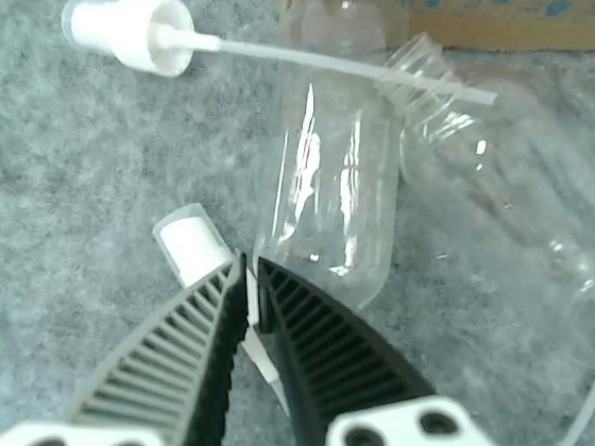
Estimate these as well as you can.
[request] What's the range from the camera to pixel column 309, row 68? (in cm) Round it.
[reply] 16 cm
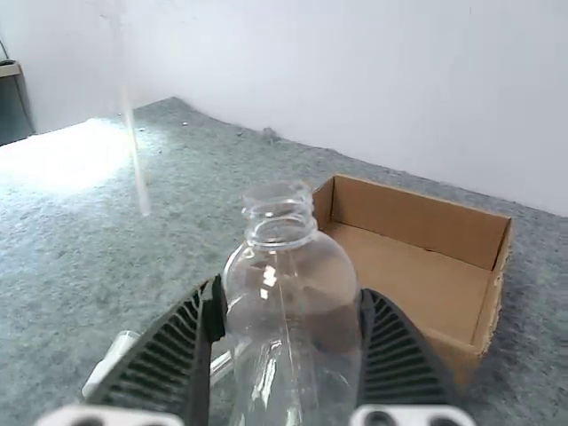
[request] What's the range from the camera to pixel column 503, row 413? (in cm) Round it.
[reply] 23 cm
